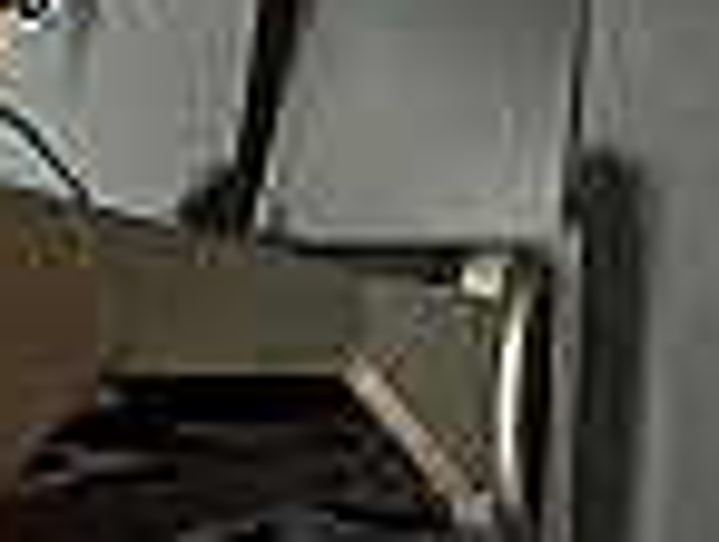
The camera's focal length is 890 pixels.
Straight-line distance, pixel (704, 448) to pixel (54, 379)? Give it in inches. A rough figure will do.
12 inches

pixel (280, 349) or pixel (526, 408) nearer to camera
Pixel (280, 349)

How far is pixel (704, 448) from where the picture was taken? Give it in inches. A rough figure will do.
15 inches

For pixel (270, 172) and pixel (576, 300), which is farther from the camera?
Pixel (270, 172)

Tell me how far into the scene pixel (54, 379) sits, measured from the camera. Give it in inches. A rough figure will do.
6 inches

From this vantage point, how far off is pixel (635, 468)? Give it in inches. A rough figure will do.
15 inches

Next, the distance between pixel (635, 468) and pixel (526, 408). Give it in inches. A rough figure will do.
3 inches

